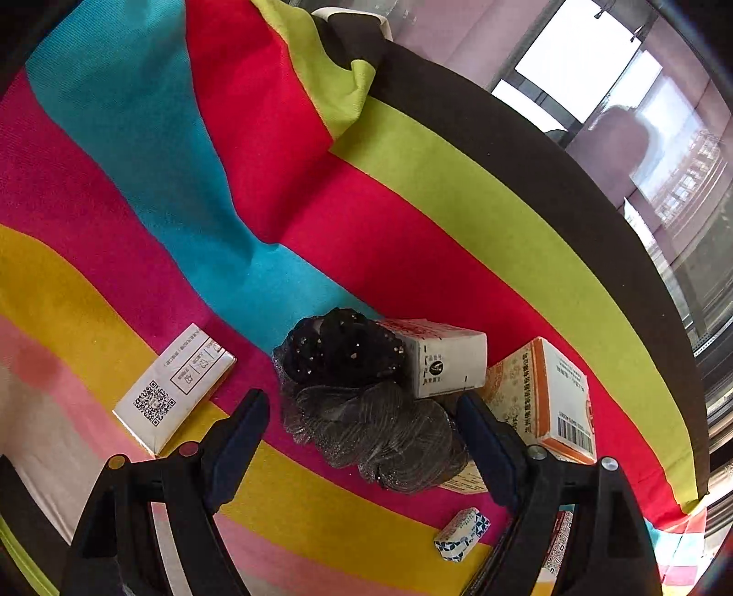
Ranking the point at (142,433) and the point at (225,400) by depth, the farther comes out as the point at (225,400).
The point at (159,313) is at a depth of 5.1 inches.
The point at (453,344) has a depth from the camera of 4.2 inches.
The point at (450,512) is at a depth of 5.7 inches.
